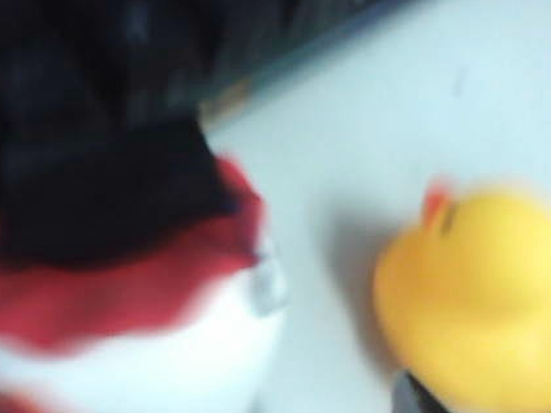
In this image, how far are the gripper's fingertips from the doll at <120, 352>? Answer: 12 millimeters.
